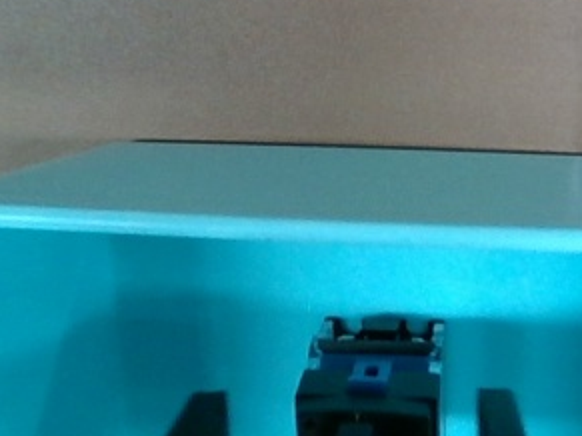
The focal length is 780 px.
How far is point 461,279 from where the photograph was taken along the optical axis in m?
0.184

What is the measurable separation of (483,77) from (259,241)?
0.217 feet

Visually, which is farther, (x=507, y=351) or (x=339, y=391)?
(x=507, y=351)

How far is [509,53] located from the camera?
165mm

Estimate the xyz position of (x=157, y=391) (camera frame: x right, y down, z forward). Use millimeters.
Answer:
(-33, 44, 210)

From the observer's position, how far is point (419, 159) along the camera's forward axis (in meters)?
0.166

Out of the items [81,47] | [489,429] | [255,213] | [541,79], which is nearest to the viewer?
[255,213]

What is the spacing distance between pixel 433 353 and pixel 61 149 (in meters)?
0.101

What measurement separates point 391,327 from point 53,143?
9.2 centimetres

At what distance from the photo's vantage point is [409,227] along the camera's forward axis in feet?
0.364

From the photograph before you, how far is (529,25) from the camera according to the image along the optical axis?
162 mm

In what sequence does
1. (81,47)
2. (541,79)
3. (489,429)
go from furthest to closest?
(81,47) > (541,79) > (489,429)

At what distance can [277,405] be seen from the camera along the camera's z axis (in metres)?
0.205

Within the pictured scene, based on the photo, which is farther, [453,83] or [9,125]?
[9,125]

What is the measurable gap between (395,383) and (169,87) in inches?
3.34

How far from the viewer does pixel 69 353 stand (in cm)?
18.3

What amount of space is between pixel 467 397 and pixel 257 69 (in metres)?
0.095

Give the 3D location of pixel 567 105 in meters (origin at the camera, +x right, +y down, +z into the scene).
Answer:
(0.062, -0.025, 0.166)

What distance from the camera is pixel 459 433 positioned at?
0.197 m

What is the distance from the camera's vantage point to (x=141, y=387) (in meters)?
0.210

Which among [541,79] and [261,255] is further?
[261,255]

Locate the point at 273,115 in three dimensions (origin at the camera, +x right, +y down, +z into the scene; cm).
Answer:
(-0.4, -2.4, 18.1)

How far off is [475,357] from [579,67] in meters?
0.075
